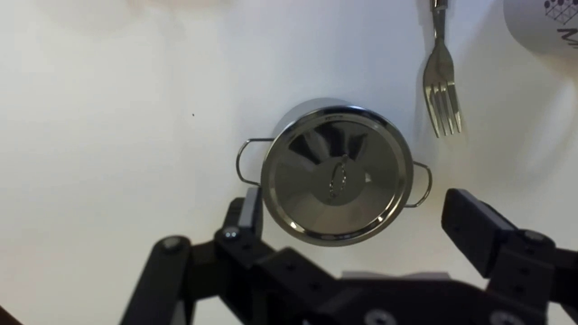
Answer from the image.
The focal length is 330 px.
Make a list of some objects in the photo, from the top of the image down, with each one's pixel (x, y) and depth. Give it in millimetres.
1. silver fork: [440, 94]; 261 mm
2. silver metal pot: [335, 172]; 218 mm

